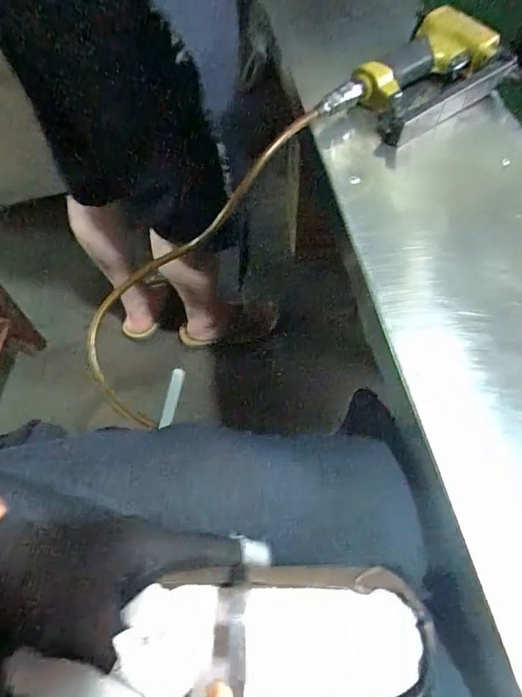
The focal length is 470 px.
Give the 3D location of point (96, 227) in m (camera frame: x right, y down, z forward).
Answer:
(-0.310, -0.229, 0.885)

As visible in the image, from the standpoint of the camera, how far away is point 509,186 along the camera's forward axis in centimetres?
51.5

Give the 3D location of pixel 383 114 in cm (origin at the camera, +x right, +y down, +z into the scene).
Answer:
(13.3, -25.4, 50.6)

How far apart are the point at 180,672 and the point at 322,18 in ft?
2.099

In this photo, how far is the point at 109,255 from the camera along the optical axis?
93.6cm

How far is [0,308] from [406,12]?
3.342ft

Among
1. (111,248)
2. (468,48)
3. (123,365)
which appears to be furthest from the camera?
(123,365)

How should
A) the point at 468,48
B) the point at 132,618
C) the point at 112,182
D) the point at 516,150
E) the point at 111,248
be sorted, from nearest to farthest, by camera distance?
the point at 132,618 < the point at 516,150 < the point at 468,48 < the point at 112,182 < the point at 111,248

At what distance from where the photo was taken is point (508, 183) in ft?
1.679

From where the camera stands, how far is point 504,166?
0.494 metres

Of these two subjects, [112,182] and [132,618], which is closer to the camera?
[132,618]

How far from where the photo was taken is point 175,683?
10.38 inches

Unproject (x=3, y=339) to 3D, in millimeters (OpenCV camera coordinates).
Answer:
(-629, -21, 1147)

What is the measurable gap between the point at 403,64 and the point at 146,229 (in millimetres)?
506

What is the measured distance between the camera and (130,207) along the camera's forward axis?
0.813 m

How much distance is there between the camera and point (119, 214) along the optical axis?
839 millimetres

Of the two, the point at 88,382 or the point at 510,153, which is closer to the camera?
the point at 510,153

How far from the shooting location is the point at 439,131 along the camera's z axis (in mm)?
518

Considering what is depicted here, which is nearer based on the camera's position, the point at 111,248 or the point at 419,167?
the point at 419,167

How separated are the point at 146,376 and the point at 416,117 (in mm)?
966

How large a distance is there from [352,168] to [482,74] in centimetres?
18.1

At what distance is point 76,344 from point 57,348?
2.10 inches

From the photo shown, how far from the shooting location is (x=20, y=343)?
1.148m
